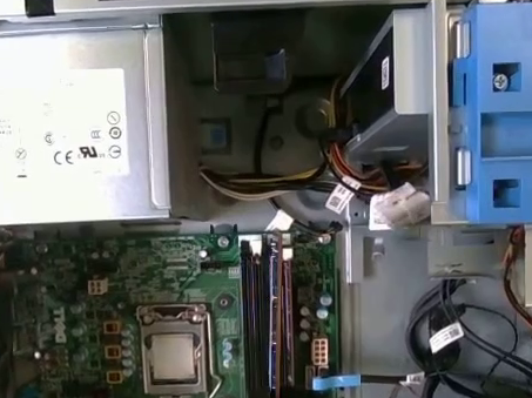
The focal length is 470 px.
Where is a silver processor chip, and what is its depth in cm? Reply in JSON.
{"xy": [174, 356], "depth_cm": 33.5}
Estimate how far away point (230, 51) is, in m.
0.19
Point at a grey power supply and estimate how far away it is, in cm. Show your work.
Position in the image: (17, 129)
Edge pixels: (26, 25), (35, 223)
Span in pixels = √((35 − 26)² + (223 − 25)²) = 198 px
Physical span ≈ 8.0 cm
Depth = focal length × physical span ÷ span in pixels = 470 × 8.0 ÷ 198 = 19.0 cm
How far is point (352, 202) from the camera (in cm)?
33.2
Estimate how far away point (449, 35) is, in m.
0.18
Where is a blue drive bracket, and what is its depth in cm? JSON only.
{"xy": [514, 106], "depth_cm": 17.3}
